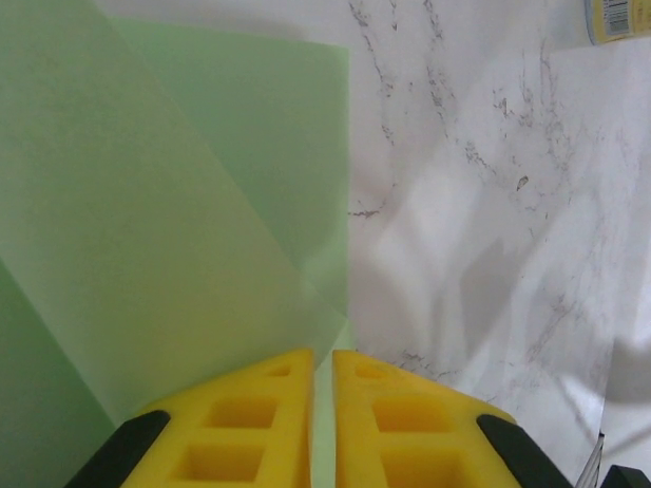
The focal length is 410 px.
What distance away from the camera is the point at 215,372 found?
7.8cm

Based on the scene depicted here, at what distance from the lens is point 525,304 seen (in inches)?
8.78

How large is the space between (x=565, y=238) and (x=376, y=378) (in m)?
0.24

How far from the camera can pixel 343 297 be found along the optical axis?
0.11 meters

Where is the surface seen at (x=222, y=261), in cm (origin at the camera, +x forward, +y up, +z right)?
(7.6, -0.3, -1.9)

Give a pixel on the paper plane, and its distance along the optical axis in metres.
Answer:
[141, 202], 0.064 metres

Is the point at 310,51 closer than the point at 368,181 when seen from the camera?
Yes

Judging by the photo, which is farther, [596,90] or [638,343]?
[638,343]

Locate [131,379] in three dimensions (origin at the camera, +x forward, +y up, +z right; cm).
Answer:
(6.7, -2.2, -3.2)

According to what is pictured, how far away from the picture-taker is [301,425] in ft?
0.21

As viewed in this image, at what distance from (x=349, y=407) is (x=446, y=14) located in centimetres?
11.7

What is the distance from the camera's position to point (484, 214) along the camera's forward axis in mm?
165

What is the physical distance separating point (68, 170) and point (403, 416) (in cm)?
6.5

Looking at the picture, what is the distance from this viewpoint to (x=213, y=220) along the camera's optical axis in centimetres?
7.4

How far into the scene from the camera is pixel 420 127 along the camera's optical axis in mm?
122

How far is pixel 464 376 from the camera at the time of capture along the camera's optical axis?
0.573ft

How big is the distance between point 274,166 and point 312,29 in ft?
0.10

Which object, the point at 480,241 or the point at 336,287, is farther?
the point at 480,241
